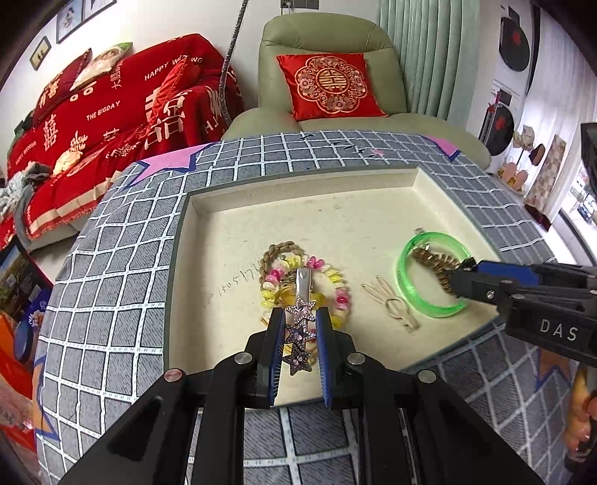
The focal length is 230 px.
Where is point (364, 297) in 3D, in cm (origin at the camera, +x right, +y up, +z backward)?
(5.0, -3.2, -17.3)

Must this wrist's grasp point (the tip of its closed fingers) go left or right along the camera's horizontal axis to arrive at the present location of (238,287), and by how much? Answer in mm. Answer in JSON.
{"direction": "left", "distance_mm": 50}

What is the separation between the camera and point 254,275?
7.36 inches

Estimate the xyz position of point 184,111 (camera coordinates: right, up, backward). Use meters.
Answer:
(-0.387, 0.478, -0.582)

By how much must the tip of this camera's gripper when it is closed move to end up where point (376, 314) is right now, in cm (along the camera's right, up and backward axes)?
(5.7, -1.0, -3.3)

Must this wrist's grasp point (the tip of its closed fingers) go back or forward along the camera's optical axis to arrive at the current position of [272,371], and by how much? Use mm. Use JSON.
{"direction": "back", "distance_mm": 55}

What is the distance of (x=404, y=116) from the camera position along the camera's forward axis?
84.1 centimetres

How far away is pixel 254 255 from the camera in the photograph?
202 mm

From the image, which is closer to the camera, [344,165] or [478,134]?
[344,165]

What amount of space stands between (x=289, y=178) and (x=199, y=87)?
0.79 meters

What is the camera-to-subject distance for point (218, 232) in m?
0.22

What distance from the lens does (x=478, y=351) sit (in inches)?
5.38

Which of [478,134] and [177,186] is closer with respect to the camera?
[177,186]

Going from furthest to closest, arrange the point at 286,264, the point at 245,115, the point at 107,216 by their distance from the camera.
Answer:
the point at 245,115 > the point at 107,216 > the point at 286,264

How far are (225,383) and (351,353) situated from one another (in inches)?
1.98

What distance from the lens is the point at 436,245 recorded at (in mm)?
197

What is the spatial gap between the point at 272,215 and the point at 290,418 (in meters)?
0.19

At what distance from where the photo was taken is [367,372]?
0.07 metres

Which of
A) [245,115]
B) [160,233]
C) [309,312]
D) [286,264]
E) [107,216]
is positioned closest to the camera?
[309,312]

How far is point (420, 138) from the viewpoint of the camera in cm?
42.0

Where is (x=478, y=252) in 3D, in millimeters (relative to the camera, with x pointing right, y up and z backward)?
(186, 3, -189)

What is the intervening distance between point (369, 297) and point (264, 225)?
0.12 m

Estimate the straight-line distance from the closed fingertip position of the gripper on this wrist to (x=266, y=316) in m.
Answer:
0.04

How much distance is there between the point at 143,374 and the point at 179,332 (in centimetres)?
5.4

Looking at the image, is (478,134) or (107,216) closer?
(107,216)

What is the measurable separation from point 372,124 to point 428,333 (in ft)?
2.69

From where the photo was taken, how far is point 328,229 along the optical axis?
0.22 meters
